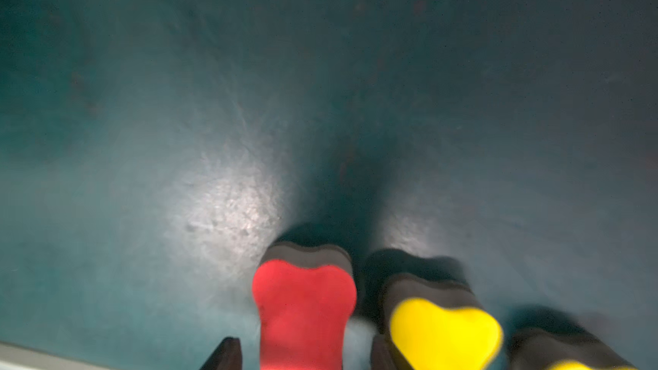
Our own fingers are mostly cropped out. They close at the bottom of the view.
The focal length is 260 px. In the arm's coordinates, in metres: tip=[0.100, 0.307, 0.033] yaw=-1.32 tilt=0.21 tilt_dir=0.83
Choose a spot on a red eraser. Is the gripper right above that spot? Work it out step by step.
Red eraser: at (302, 333)
Where the gripper would land: (309, 350)
Offset right in the picture: about -0.003 m
Offset up in the picture: about 0.006 m
Picture right, in the arm's axes = (cos(yaw), sin(yaw)) = (cos(-1.32), sin(-1.32)) = (0.248, -0.969)
Picture up, in the arm's axes = (-sin(yaw), cos(yaw)) = (0.969, 0.248)
Move = offset right * picture right + offset up * picture up = -0.003 * (0.248, -0.969) + 0.006 * (0.969, 0.248) = (0.005, 0.004) m
New position = tip + move = (0.100, 0.307) + (0.005, 0.004) = (0.105, 0.311) m
Distance to move = sqrt(0.005^2 + 0.004^2) = 0.006 m
Lined up (within 0.02 m)? 0.006 < 0.02, so yes
